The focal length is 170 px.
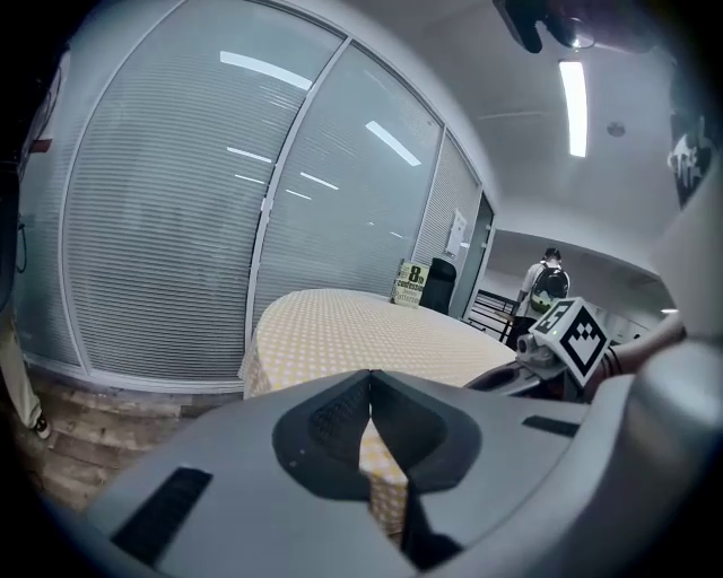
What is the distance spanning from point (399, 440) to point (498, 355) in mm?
694

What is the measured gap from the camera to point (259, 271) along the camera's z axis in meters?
0.74

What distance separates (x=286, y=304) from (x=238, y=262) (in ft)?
1.30

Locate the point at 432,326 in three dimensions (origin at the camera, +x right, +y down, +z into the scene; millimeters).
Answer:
(293, 165, 686)

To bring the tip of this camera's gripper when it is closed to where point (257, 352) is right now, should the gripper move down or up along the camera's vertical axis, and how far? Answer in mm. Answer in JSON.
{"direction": "down", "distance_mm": 65}

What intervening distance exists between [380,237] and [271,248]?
0.68m

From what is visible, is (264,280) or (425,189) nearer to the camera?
(264,280)

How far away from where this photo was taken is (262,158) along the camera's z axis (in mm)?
586

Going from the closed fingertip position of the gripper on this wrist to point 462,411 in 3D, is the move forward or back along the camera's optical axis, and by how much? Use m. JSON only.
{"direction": "back", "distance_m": 0.055}

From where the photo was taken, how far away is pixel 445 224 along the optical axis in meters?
1.53

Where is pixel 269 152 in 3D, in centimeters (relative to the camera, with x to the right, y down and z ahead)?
(-42.1, -61.0, 59.1)

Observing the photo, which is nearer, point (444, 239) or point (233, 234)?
point (233, 234)

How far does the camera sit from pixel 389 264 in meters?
1.23

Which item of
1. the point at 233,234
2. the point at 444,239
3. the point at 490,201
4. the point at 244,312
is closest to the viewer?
the point at 233,234

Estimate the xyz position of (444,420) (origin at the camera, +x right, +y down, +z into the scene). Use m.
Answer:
(0.033, 0.054, 0.056)

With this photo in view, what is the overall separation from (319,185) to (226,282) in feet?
2.13

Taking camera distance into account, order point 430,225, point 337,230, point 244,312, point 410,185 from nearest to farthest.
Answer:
1. point 244,312
2. point 337,230
3. point 410,185
4. point 430,225

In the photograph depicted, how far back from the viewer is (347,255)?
1005 mm

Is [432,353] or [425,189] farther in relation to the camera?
[425,189]

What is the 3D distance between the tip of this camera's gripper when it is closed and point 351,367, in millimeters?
224

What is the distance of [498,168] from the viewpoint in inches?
80.15

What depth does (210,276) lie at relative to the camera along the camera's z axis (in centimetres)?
61.1

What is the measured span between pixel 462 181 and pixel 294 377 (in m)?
2.18

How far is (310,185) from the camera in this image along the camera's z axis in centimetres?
75.2

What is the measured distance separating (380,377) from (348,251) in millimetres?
946

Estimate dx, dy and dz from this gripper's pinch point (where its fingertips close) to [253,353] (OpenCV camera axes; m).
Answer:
(-0.219, 0.074, 0.175)

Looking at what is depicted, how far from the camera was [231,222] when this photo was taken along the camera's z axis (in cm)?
60.5
